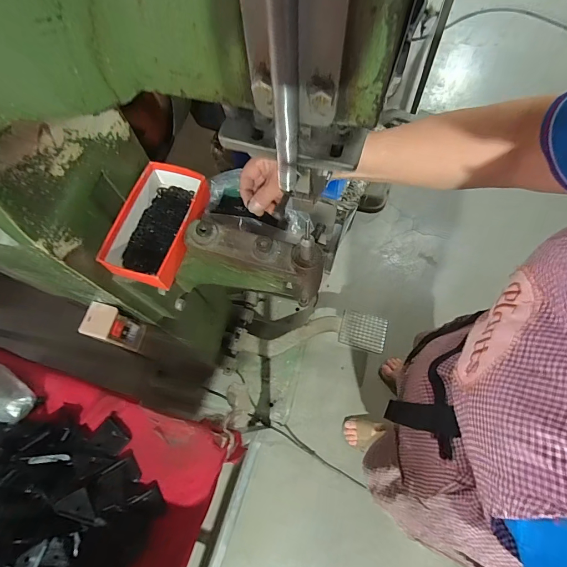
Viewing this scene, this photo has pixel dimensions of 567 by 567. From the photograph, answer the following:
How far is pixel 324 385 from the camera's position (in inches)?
50.10

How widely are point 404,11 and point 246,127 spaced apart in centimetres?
10.0

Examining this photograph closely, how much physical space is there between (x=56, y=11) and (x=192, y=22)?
59mm

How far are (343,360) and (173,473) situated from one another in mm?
928

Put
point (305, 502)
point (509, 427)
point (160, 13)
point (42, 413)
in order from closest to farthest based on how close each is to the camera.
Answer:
1. point (160, 13)
2. point (509, 427)
3. point (42, 413)
4. point (305, 502)

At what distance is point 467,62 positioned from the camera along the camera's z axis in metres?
1.89

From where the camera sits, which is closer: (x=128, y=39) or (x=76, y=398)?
(x=128, y=39)

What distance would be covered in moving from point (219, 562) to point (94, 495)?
2.205 ft

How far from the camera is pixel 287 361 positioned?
124.7 cm

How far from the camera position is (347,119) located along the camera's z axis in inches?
6.83

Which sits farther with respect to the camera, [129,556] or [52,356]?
[52,356]

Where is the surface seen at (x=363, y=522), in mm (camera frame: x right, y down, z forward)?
(257, 772, 1153)

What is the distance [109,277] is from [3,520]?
0.30 m

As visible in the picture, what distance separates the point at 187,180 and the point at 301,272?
0.22 metres

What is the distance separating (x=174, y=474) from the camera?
0.44m

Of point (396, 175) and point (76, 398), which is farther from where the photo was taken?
point (76, 398)

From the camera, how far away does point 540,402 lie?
21.5cm

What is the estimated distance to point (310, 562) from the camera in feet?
3.70

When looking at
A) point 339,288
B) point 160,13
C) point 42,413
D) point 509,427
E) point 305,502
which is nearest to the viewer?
point 160,13

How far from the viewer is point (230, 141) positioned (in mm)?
200

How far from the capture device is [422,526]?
466 millimetres

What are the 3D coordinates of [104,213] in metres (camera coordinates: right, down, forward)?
(-0.219, -0.085, 0.436)

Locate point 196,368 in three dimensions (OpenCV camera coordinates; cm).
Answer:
(-30.2, 29.4, 123.4)
